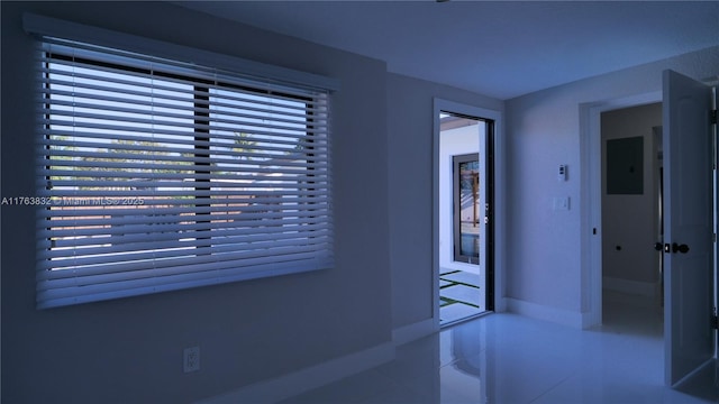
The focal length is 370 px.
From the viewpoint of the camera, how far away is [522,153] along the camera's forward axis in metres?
4.00

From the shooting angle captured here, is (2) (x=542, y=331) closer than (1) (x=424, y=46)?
No

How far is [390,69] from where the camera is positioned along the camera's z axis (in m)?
3.11

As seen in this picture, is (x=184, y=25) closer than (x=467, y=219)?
Yes

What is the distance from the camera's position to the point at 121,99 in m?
1.88

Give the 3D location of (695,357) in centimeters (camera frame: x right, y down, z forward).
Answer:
(238, 110, 261)

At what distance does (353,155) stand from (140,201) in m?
1.40

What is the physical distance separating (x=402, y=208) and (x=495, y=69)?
141cm

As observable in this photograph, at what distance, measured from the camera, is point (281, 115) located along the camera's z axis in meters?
2.43

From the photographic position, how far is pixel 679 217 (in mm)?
2428

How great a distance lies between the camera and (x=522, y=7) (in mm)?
2088

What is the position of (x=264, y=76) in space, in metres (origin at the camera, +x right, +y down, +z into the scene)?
(-0.60, -0.79, 2.31)

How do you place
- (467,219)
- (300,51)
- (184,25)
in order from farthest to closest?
(467,219), (300,51), (184,25)

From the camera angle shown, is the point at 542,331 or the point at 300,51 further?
the point at 542,331

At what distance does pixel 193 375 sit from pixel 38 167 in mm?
1327

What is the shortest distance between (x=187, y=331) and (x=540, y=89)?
378 centimetres

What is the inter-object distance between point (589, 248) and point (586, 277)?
0.28 m

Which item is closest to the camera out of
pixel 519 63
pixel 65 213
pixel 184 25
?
pixel 65 213

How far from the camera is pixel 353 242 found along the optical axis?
9.00 ft

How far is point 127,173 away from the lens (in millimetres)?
1900

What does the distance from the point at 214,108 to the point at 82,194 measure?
2.72ft

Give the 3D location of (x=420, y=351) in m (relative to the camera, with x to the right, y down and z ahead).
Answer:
(0.51, 1.25, 3.08)

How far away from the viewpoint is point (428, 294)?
136 inches
